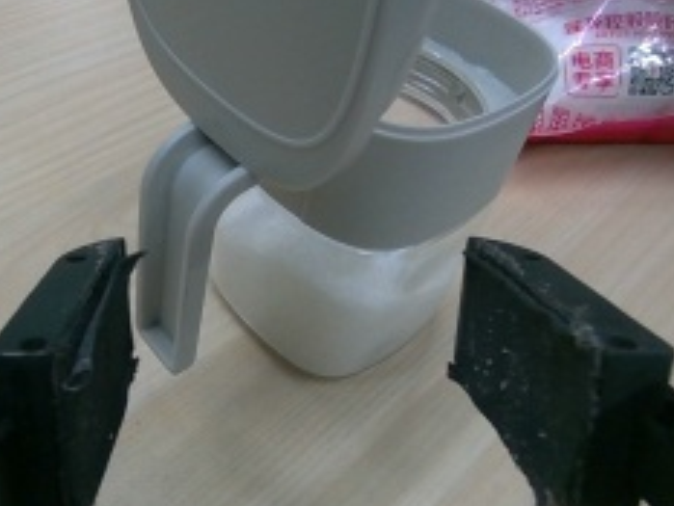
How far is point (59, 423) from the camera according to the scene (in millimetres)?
67

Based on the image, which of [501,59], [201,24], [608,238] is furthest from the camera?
[608,238]

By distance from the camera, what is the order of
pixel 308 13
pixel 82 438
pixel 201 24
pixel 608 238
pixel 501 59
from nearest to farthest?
1. pixel 82 438
2. pixel 308 13
3. pixel 201 24
4. pixel 501 59
5. pixel 608 238

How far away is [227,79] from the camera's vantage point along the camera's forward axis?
0.123 m

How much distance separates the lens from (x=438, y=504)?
0.625ft

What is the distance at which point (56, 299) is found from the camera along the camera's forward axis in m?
0.078

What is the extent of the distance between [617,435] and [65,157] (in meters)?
0.239

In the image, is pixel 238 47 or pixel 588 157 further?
pixel 588 157

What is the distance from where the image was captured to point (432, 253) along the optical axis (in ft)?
0.588

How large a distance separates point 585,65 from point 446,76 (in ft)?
0.442

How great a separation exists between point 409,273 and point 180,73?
0.084 m

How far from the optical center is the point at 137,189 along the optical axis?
9.85 inches

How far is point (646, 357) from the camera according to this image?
7.5cm

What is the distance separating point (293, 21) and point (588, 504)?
8.0 centimetres

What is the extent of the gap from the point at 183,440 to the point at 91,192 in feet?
0.374

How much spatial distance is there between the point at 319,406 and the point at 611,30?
221mm

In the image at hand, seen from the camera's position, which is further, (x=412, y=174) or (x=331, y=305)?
(x=331, y=305)

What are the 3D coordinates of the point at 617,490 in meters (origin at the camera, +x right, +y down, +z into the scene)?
(0.033, 0.028, 0.081)

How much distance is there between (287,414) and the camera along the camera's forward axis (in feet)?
0.651

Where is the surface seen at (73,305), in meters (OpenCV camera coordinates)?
(-0.034, 0.007, 0.076)

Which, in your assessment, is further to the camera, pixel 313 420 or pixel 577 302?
pixel 313 420

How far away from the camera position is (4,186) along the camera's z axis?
0.237 m

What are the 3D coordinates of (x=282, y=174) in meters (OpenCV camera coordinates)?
(-0.011, -0.015, 0.123)
